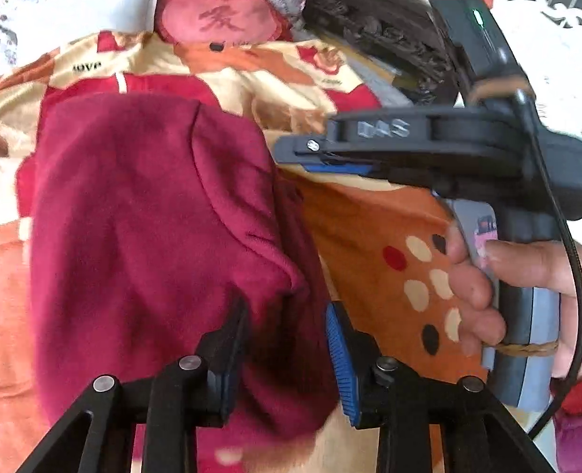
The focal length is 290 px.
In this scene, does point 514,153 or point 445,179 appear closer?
point 514,153

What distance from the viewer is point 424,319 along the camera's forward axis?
10.67 inches

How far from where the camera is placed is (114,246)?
137 millimetres

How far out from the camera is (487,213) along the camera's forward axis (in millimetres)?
111

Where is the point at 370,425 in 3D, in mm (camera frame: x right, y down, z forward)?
(22, 51, 65)

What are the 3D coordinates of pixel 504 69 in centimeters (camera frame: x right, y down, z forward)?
(9.0, -7.1, 8.2)

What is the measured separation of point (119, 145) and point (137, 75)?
0.948 feet

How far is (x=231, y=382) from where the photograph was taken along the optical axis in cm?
7.5

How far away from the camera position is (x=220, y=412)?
0.210 feet

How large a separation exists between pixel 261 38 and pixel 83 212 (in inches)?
29.29

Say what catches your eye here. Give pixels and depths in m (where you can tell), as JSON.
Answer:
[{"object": "white pillow", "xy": [101, 12]}, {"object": "dark red fleece garment", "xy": [148, 225], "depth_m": 0.149}, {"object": "heart-shaped red cushion", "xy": [219, 22], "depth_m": 0.613}]

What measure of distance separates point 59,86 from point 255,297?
441 mm

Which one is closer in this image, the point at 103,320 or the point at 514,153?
the point at 514,153

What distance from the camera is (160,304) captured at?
135 mm

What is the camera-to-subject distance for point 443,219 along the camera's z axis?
0.361 m

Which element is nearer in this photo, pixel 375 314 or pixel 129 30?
pixel 375 314

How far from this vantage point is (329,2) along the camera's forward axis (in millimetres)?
914

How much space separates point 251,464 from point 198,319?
110 mm
